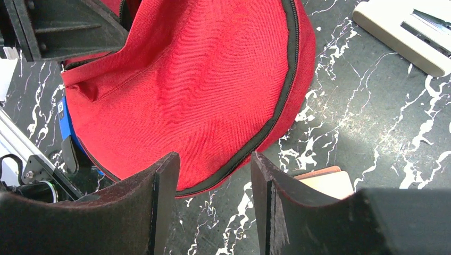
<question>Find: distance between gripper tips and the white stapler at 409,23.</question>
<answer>22.3 centimetres</answer>
